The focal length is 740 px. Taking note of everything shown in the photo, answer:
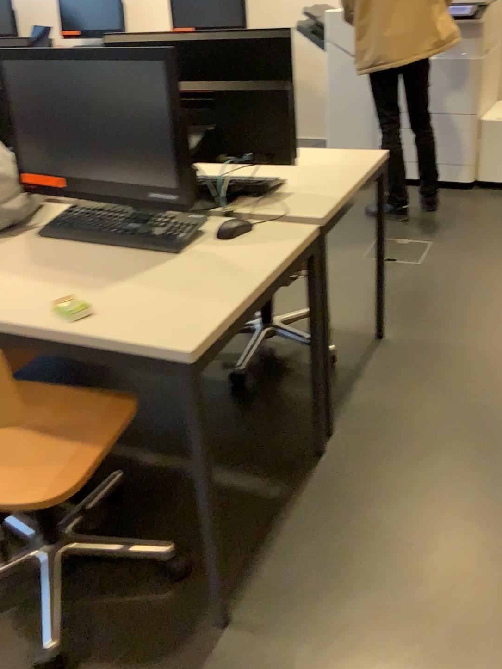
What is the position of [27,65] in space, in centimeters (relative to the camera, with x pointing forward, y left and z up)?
(191, 59, 71)

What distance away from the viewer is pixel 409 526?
1960mm

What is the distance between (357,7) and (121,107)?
6.95ft

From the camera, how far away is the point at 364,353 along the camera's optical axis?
275 centimetres

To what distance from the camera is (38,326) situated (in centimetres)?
158

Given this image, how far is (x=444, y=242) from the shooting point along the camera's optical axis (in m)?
3.64

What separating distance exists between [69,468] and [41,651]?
1.42 feet

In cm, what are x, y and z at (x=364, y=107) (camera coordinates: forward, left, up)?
(451, -71, 142)

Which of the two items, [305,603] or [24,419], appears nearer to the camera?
[24,419]

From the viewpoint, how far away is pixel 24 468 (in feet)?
5.38

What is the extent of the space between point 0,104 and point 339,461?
1625 mm

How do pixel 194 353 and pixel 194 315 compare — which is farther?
pixel 194 315

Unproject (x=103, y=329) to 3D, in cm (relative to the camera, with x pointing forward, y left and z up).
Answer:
(152, 30, 1)

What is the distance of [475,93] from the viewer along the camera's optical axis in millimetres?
4119

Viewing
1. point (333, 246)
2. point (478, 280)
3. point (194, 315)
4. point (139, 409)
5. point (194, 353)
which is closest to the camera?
point (194, 353)

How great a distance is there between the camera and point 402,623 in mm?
1697

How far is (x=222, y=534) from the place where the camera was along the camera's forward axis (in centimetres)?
198

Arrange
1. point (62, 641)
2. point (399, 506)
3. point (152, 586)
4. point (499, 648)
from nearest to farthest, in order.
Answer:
point (499, 648) → point (62, 641) → point (152, 586) → point (399, 506)

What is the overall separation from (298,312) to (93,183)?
1.30 metres

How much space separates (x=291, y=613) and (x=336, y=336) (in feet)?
4.31

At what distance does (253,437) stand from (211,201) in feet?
2.48

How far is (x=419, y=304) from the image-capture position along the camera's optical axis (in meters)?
3.06

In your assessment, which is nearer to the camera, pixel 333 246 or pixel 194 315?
pixel 194 315
